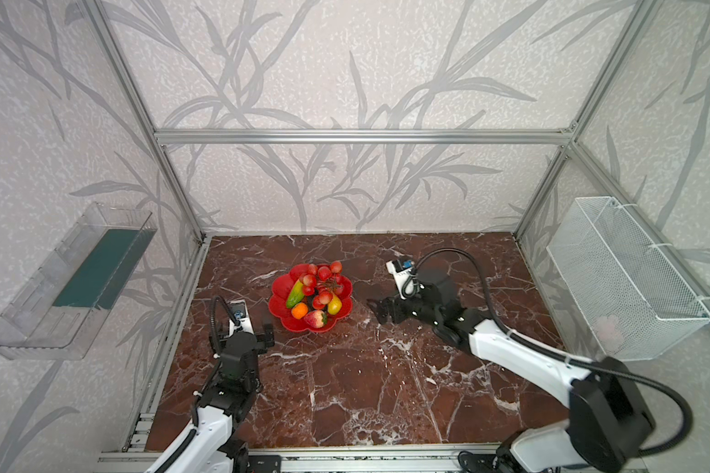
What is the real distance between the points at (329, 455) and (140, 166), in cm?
90.8
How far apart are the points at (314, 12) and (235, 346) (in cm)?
74.5
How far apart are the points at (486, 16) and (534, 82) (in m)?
0.227
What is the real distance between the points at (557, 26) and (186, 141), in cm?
99.7
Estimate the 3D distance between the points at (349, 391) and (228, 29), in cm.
92.9
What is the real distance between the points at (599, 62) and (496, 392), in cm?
87.3
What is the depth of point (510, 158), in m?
1.055
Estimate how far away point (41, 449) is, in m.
0.636
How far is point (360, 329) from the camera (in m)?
0.990
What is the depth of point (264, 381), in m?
0.895
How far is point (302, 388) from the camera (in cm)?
88.2
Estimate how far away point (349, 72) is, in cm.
85.4
